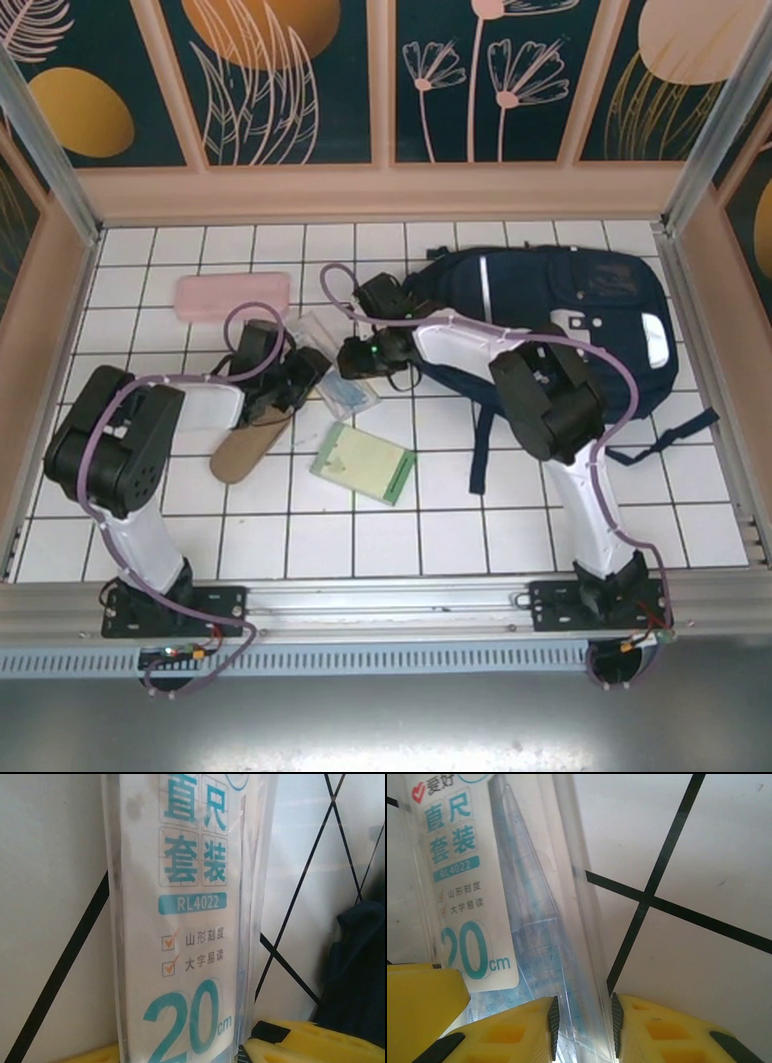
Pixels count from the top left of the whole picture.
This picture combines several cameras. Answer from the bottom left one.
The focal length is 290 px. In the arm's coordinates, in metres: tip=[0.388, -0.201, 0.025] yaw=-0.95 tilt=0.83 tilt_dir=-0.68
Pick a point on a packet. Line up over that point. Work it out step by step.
Packet: pixel (185, 958)
Spot straight below the gripper: (187, 1057)
Gap right in the image ≈ -0.001 m
Gap up in the image ≈ 0.034 m
Image right, in the arm's axes = (cos(yaw), sin(yaw)) = (cos(-0.95), sin(-0.95)) = (0.582, -0.813)
Image up, in the arm's axes = (-sin(yaw), cos(yaw)) = (0.813, 0.582)
Move = gap right * image right + gap up * image up = -0.001 * (0.582, -0.813) + 0.034 * (0.813, 0.582) = (0.027, 0.021) m
Goal = tip + move = (0.388, -0.201) + (0.027, 0.021) = (0.415, -0.180) m
Distance to move = sqrt(0.027^2 + 0.021^2) = 0.034 m
Already lined up (within 0.02 m)? 0.034 >= 0.02, so no
